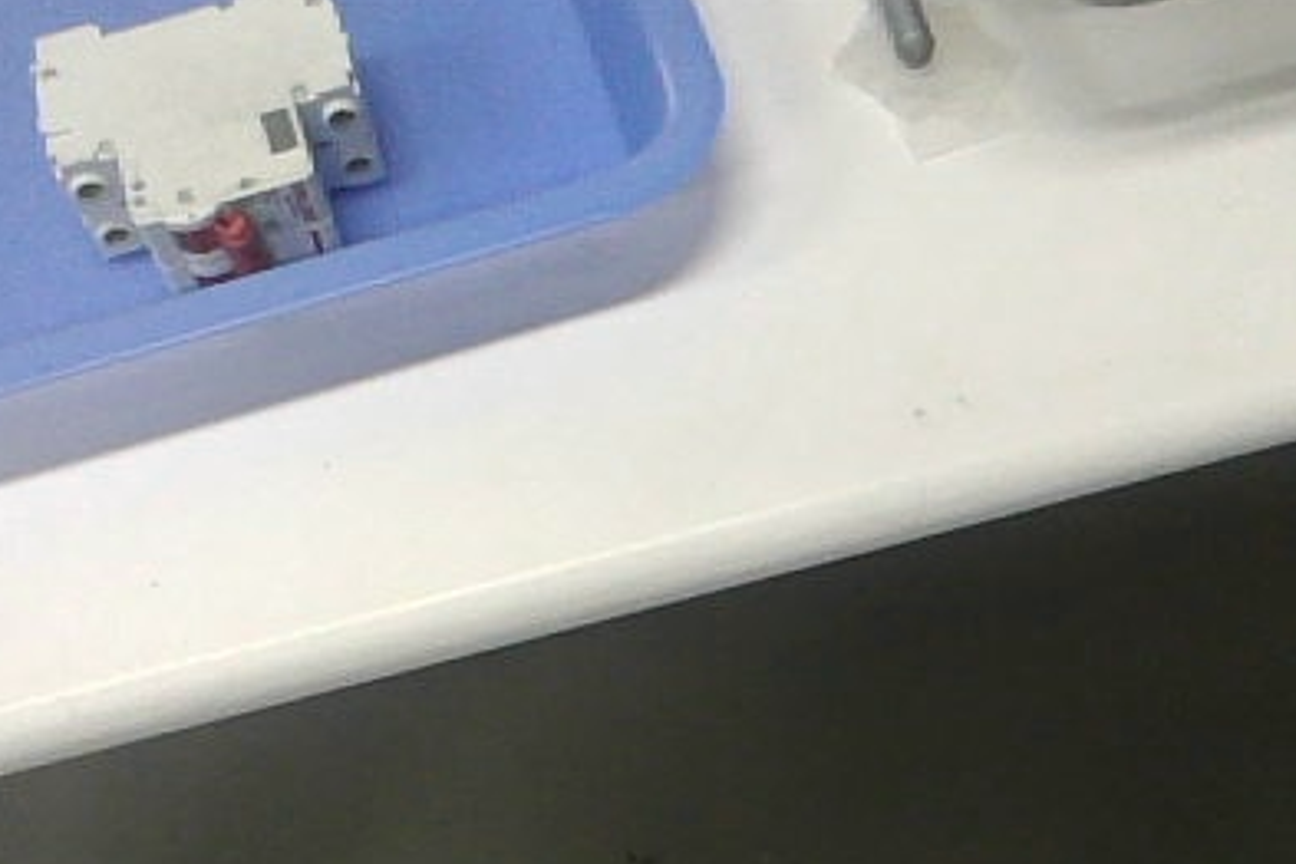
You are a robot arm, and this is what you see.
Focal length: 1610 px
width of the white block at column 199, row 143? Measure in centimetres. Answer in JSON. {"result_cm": 7.4}
